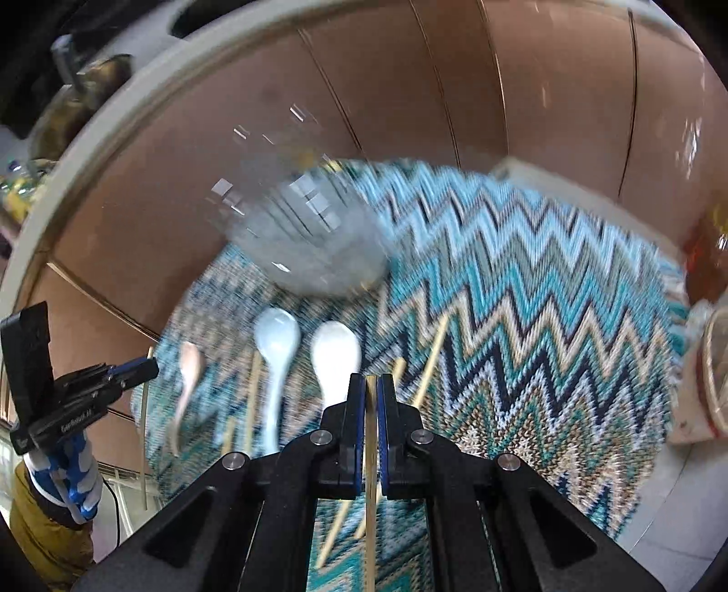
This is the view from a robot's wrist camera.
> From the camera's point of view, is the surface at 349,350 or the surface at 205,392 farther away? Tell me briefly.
The surface at 205,392 is farther.
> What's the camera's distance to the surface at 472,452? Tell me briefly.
I'd say 167 mm.
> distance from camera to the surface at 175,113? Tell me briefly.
I'd say 257 mm.
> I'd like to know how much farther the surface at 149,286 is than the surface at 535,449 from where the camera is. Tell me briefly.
Roughly 228 mm farther from the camera.
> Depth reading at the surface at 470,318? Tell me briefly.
It's about 219 mm away.
